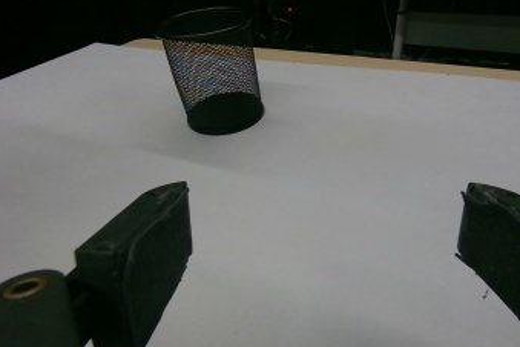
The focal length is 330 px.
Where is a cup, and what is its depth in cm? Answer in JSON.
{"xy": [206, 36], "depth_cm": 26.9}
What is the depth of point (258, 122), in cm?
34.6
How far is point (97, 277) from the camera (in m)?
0.061
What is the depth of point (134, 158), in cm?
31.0
